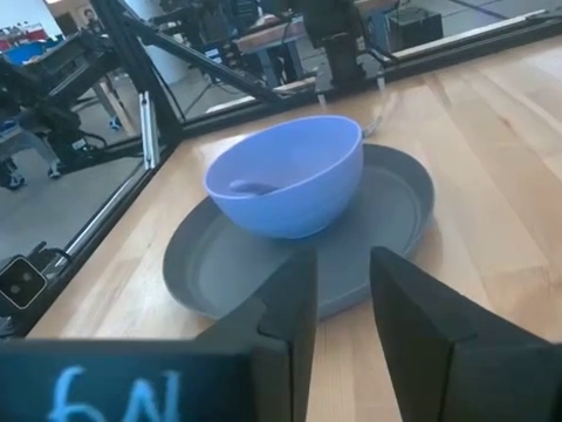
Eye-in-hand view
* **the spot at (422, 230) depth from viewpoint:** 28 cm
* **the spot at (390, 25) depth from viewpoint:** 242 cm
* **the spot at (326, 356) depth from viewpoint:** 24 cm
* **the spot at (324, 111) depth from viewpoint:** 64 cm
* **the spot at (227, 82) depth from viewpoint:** 72 cm
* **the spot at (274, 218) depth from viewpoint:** 29 cm
